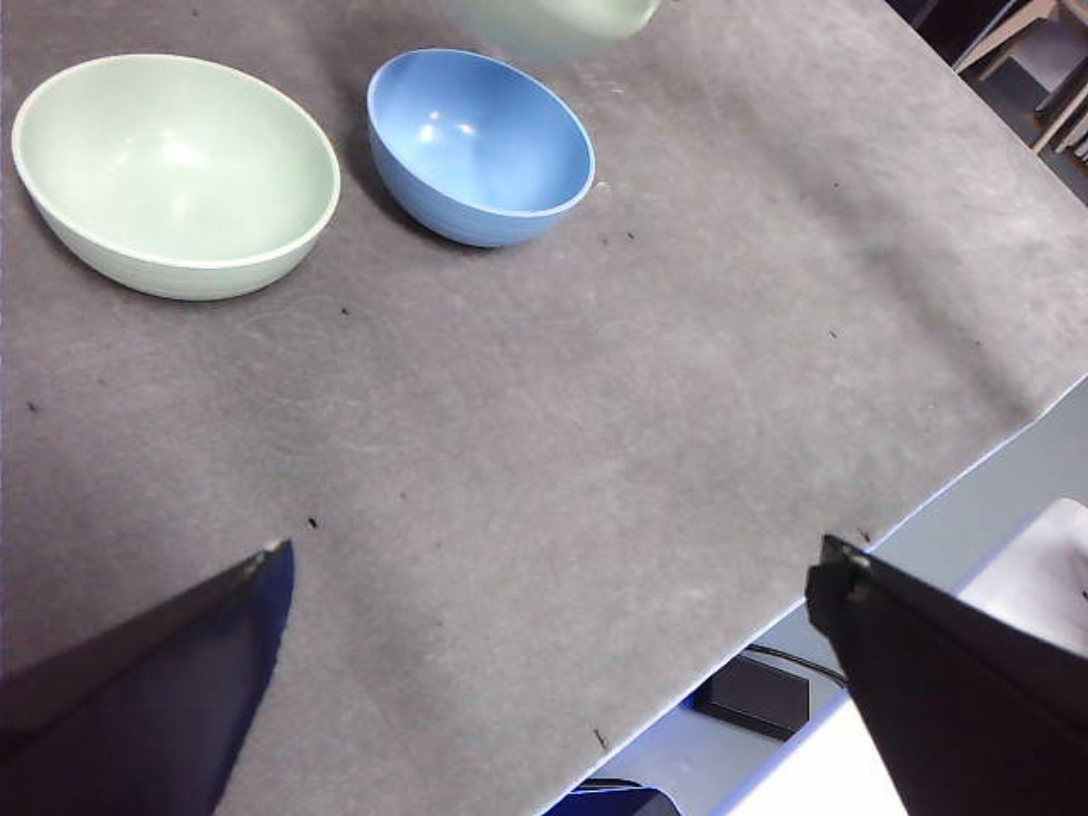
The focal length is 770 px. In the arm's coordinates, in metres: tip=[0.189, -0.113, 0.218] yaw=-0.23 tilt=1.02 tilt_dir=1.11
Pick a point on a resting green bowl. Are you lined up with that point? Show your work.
Resting green bowl: at (177, 170)
Where the gripper would land if it went straight down: (367, 786)
Gap right in the picture ≈ -0.138 m
Gap up in the picture ≈ 0.281 m
Picture right, in the arm's axes = (cos(yaw), sin(yaw)) = (cos(-0.23), sin(-0.23)) = (0.974, -0.228)
Picture up, in the arm's axes = (-sin(yaw), cos(yaw)) = (0.228, 0.974)
Move = gap right × picture right + gap up × picture up = -0.138 × (0.974, -0.228) + 0.281 × (0.228, 0.974) = (-0.070, 0.305) m
Target = tip + move = (0.189, -0.113) + (-0.070, 0.305) = (0.119, 0.192) m
Length of the move = √((-0.070)² + 0.305²) = 0.313 m
Lined up (within 0.02 m)? 0.313 ≥ 0.02, so no
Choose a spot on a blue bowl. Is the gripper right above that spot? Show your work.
Blue bowl: at (478, 145)
Where the gripper would land if it went straight down: (367, 786)
Gap right in the picture ≈ 0.018 m
Gap up in the picture ≈ 0.374 m
Picture right, in the arm's axes = (cos(yaw), sin(yaw)) = (cos(-0.23), sin(-0.23)) = (0.974, -0.228)
Picture up, in the arm's axes = (-sin(yaw), cos(yaw)) = (0.228, 0.974)
Move = gap right × picture right + gap up × picture up = 0.018 × (0.974, -0.228) + 0.374 × (0.228, 0.974) = (0.103, 0.360) m
Target = tip + move = (0.189, -0.113) + (0.103, 0.360) = (0.292, 0.247) m
Length of the move = √(0.103² + 0.360²) = 0.374 m
Lined up (within 0.02 m)? 0.374 ≥ 0.02, so no
